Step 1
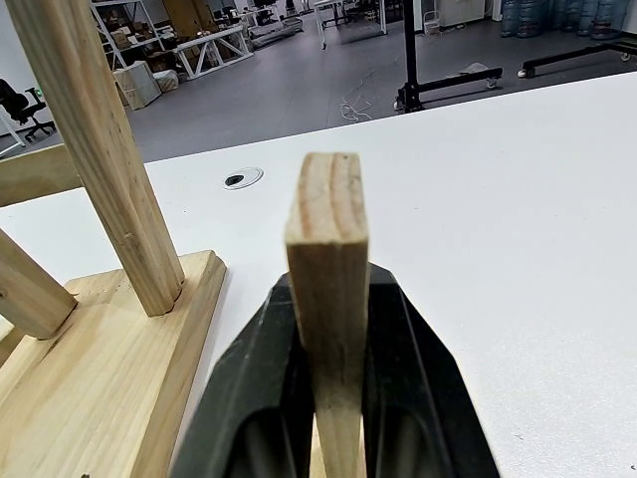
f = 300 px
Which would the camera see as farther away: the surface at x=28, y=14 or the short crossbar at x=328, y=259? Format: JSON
{"estimate": "surface at x=28, y=14"}

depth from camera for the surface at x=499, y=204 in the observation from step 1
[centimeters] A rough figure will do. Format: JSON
{"estimate_cm": 27}

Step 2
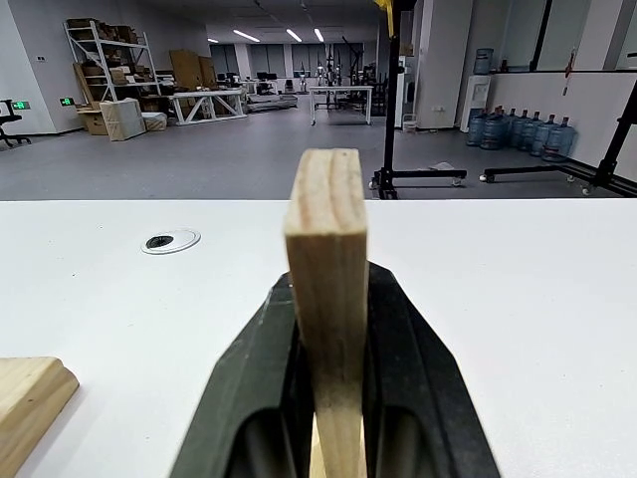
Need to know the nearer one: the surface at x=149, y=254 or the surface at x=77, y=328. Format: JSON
{"estimate": "surface at x=77, y=328"}

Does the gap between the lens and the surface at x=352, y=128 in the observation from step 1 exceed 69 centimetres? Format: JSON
{"estimate": false}

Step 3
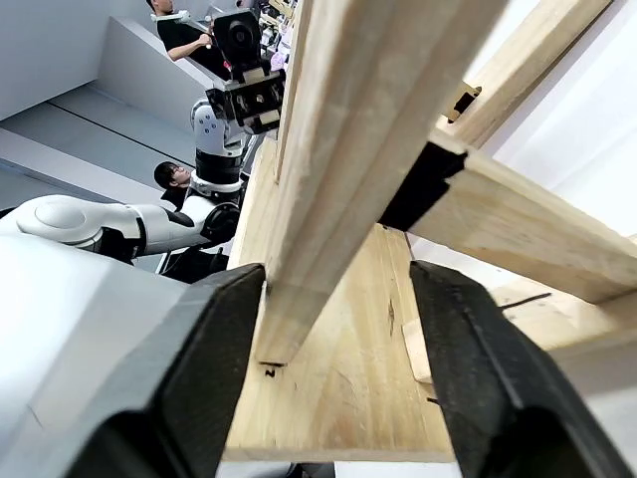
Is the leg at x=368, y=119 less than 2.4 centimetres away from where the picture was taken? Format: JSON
{"estimate": false}

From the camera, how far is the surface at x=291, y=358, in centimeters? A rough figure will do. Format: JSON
{"estimate_cm": 12}

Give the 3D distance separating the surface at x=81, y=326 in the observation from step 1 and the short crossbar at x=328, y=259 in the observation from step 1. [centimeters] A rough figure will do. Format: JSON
{"estimate_cm": 27}

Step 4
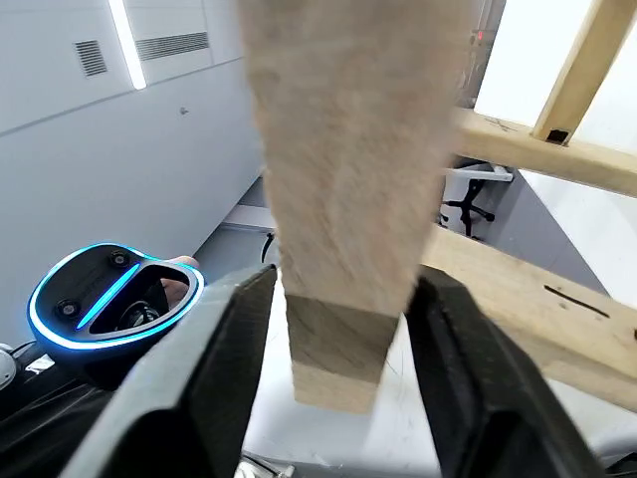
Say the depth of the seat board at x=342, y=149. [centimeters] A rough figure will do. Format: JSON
{"estimate_cm": 6}

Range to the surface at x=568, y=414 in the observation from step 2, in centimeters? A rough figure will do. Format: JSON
{"estimate_cm": 16}

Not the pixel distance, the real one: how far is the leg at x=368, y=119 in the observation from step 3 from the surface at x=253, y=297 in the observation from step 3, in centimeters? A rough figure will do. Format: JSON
{"estimate_cm": 6}

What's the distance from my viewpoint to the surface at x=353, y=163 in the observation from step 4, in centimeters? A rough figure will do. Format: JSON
{"estimate_cm": 6}

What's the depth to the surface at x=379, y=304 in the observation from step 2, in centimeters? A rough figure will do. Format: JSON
{"estimate_cm": 7}

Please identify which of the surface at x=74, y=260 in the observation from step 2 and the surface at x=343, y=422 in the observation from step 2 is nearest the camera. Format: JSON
{"estimate": "surface at x=343, y=422 in the observation from step 2"}

